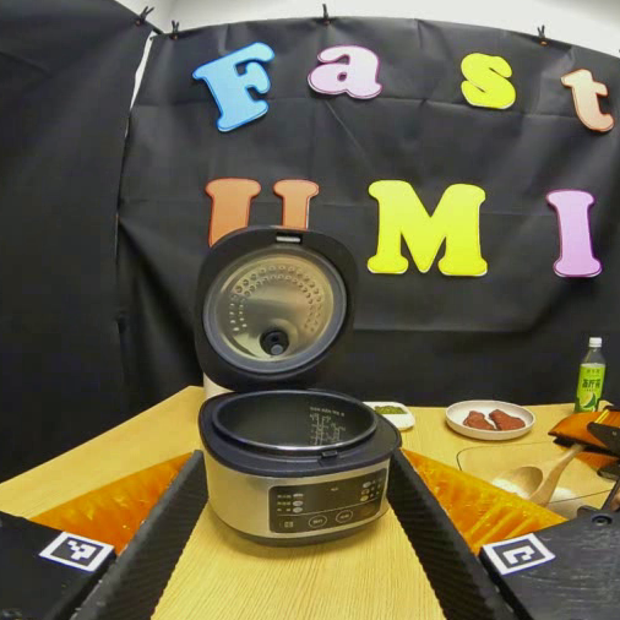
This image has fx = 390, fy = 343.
For the lid, the width is 8.0 inches.
Of the rice cooker and the lid, nearest the camera position is the rice cooker.
